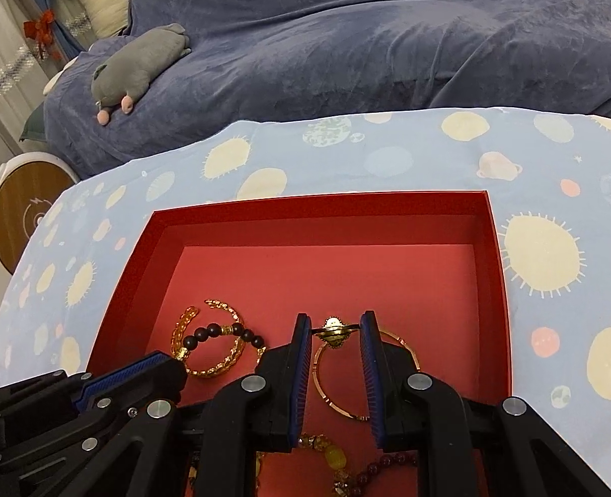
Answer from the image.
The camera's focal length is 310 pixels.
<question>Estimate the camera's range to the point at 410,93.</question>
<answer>24.3 inches</answer>
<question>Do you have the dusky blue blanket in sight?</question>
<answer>yes</answer>
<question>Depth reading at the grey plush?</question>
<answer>31.3 inches</answer>
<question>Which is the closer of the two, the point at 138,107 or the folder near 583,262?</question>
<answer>not in the image</answer>
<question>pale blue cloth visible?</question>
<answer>yes</answer>
